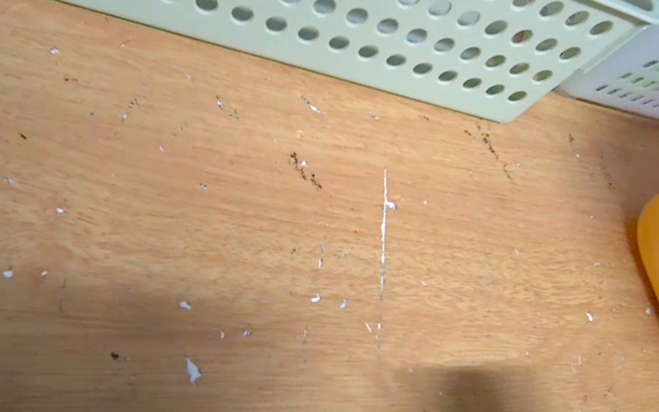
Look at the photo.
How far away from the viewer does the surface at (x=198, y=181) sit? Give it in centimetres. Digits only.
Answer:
19.0
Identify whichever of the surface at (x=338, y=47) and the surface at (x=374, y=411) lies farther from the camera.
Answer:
surface at (x=338, y=47)
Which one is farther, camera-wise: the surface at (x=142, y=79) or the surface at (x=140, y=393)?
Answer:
surface at (x=142, y=79)
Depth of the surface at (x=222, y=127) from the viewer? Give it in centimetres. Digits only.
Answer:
20.6
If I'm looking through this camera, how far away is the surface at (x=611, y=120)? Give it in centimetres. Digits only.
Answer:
35.5
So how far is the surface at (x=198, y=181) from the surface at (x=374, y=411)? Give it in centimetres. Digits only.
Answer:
10.4
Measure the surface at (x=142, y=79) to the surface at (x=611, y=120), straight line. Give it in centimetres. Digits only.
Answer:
30.2
